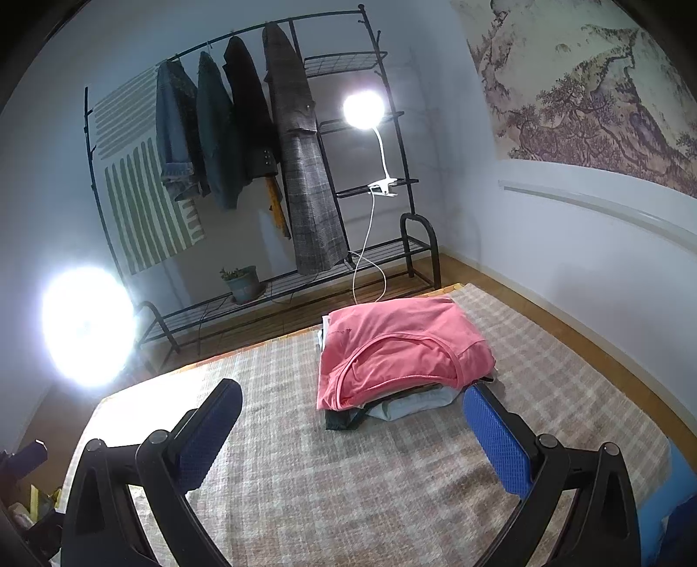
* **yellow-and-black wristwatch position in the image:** not in this picture
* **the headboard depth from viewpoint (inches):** headboard not found
